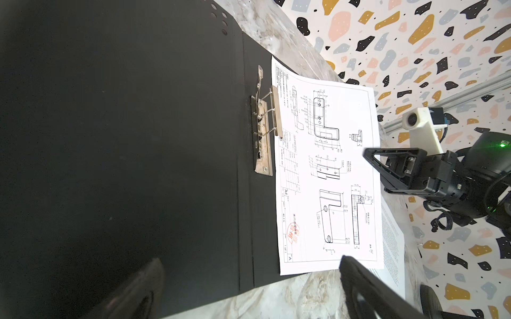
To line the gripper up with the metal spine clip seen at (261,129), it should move 1.5 centimetres right and 2.8 centimetres up.
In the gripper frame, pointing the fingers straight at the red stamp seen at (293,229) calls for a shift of 5.1 centimetres right and 6.9 centimetres down.
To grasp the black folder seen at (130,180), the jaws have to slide left.
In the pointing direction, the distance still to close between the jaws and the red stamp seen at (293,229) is 9.7 centimetres.
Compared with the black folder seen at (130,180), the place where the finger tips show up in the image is lower.
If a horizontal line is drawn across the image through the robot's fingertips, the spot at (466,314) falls below it.
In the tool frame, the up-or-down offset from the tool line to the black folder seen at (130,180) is 2.8 centimetres up.
